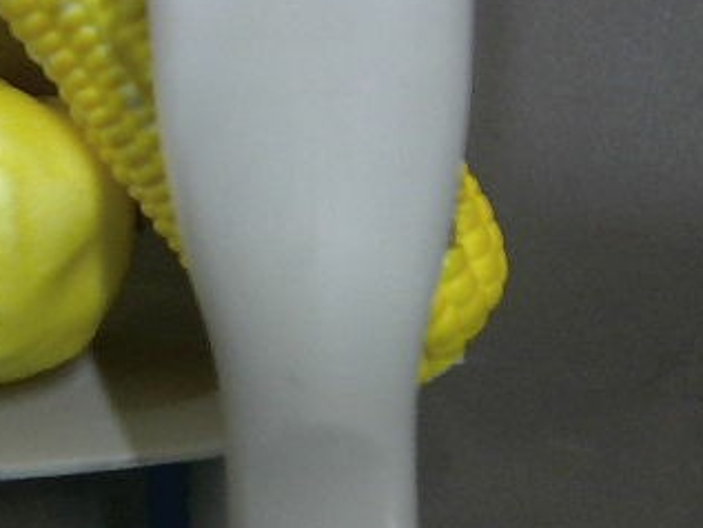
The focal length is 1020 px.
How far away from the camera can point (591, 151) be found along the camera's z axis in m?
0.222

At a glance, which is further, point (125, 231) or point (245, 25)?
point (125, 231)

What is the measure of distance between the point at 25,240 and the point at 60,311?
1.6 cm

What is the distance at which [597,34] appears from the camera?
21.2 centimetres

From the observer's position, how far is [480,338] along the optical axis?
0.239 metres

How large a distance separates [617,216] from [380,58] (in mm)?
125

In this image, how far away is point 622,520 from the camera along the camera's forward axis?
0.261 m

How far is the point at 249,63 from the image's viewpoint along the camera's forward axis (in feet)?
0.379

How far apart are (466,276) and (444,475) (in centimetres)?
10.2

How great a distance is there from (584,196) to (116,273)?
10.4cm

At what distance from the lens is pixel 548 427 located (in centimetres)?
25.0

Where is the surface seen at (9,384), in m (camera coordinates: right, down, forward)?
(-0.062, 0.022, 0.184)

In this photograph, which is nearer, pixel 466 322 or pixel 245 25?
pixel 245 25

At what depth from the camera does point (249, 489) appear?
0.427 feet

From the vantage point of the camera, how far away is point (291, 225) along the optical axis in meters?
0.119

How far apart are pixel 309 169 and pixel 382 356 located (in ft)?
0.079

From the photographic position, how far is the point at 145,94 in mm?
149

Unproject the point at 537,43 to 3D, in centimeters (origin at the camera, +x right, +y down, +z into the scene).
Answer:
(3.8, -4.5, 21.2)

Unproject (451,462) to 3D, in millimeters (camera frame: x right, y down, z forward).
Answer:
(23, 46, 252)

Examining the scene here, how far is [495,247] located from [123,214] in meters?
0.062

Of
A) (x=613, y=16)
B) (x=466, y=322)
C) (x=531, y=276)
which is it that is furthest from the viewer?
(x=531, y=276)

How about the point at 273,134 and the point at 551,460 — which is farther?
the point at 551,460

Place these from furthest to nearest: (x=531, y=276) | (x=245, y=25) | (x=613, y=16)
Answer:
(x=531, y=276) → (x=613, y=16) → (x=245, y=25)
